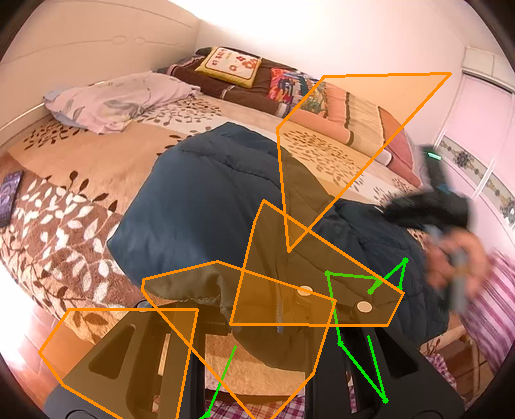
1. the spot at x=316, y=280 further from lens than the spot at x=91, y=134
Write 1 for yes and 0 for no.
0
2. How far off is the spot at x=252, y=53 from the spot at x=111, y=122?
1269mm
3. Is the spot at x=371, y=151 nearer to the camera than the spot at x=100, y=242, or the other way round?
the spot at x=100, y=242
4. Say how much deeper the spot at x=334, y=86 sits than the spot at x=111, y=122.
758mm
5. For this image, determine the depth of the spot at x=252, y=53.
1157mm
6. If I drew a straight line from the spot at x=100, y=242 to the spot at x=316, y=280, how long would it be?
255mm
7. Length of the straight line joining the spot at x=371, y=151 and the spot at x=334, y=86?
556mm
